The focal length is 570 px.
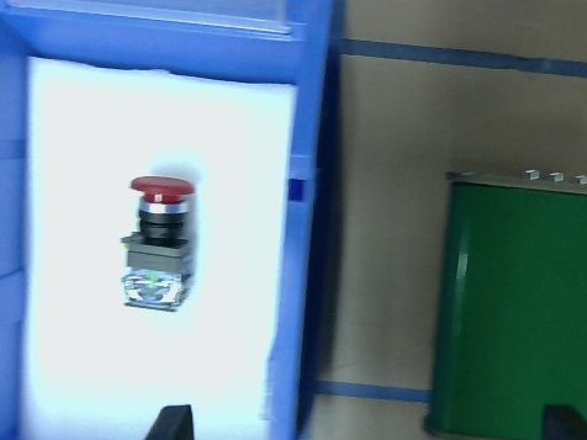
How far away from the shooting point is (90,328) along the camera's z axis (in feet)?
1.327

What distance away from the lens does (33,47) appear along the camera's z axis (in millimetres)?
374

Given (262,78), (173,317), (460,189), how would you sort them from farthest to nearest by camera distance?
(173,317) > (262,78) > (460,189)

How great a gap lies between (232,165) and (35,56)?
0.146 metres

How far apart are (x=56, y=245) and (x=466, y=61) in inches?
11.96

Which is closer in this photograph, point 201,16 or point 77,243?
point 201,16

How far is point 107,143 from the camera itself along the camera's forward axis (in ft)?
1.266

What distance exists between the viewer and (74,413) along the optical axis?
0.412 metres

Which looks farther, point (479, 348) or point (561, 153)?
point (561, 153)

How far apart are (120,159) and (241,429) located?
7.92 inches

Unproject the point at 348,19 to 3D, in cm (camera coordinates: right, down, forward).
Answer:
(3.6, -13.3, 37.3)

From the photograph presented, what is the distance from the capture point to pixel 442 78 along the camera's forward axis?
14.69 inches

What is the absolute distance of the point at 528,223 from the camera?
31.6 centimetres

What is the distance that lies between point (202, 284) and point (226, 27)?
166 millimetres

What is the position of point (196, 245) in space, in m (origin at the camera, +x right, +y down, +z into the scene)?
(-0.064, 0.017, 0.386)

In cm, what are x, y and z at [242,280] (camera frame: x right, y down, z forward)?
(-3.4, 4.1, 38.7)

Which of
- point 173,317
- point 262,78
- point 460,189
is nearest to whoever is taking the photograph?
point 460,189

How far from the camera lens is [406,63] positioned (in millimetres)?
374

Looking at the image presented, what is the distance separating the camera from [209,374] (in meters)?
0.396

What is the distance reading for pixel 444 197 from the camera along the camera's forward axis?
38.3 centimetres

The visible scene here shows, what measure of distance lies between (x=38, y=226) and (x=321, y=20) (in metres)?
0.234

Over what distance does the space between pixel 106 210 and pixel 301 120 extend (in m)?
0.165

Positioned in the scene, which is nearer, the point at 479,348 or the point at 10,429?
the point at 479,348
